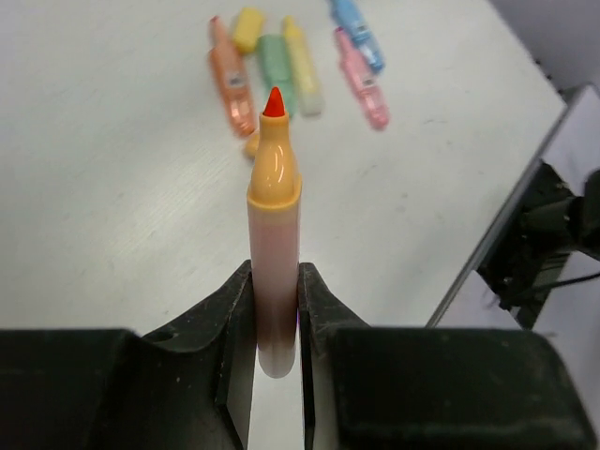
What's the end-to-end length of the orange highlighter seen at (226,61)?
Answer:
0.115m
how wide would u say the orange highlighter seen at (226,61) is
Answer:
0.028m
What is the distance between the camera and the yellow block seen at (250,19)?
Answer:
0.344m
